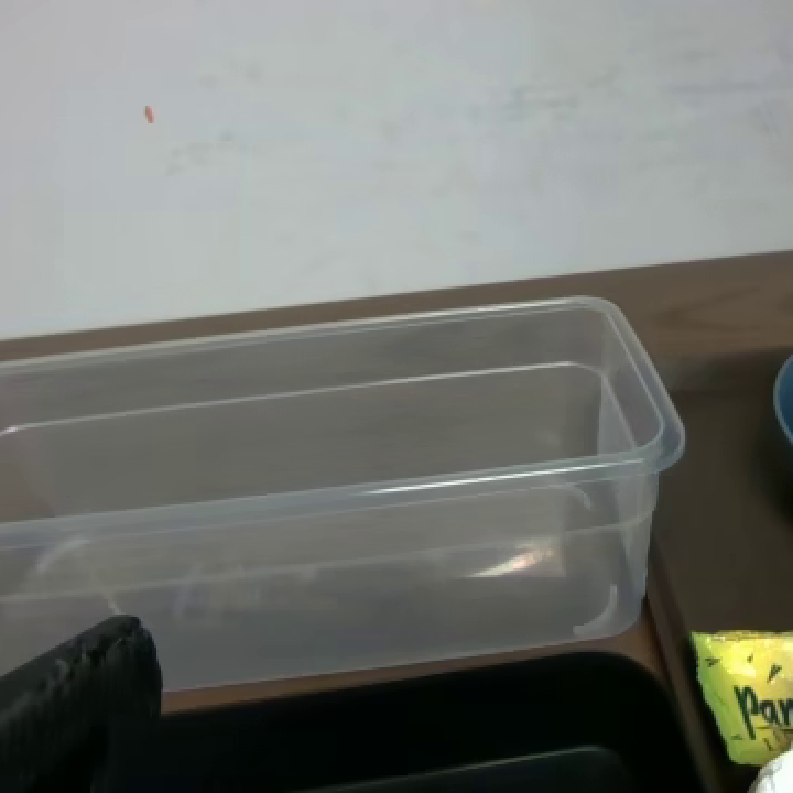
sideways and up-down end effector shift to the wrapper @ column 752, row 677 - right 0.098 meters; down 0.133 meters
